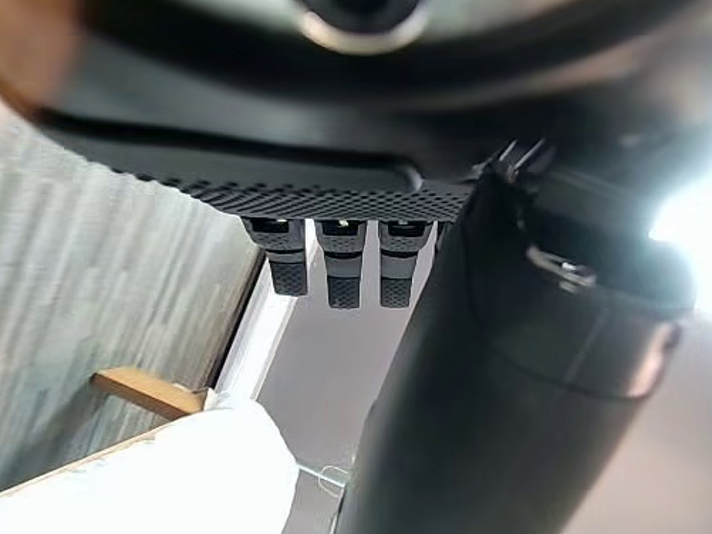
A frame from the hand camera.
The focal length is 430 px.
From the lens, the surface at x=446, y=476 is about 6.6 cm away.
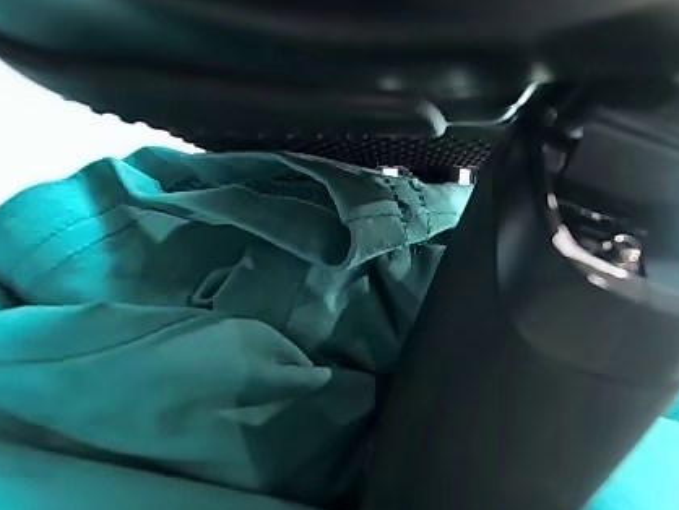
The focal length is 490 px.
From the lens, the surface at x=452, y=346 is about 7.2 cm away.
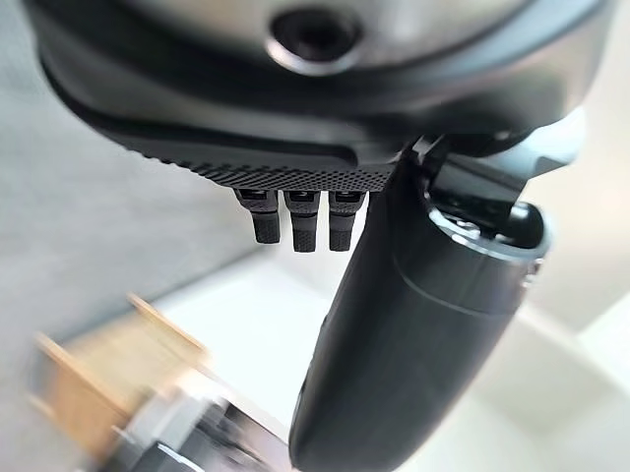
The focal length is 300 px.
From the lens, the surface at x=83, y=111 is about 5.4 cm away.
